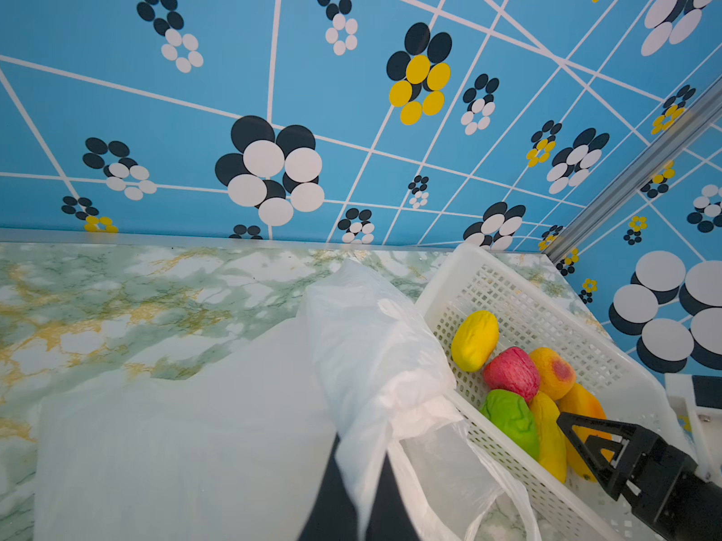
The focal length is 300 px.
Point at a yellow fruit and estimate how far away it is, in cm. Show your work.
Position in the image: (474, 342)
Edges: (459, 367), (491, 314)
Apparent size = sqrt((491 - 459)^2 + (367 - 314)^2) = 62 px
Actual size: about 9.4 cm
Depth = focal length * actual size / apparent size = 300 * 9.4 / 62 = 45.5 cm
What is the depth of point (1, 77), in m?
0.29
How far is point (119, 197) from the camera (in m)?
0.41
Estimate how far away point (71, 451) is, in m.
0.27
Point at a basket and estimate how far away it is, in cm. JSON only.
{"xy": [474, 284], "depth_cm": 51.1}
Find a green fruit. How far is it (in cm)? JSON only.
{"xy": [504, 408], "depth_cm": 36.8}
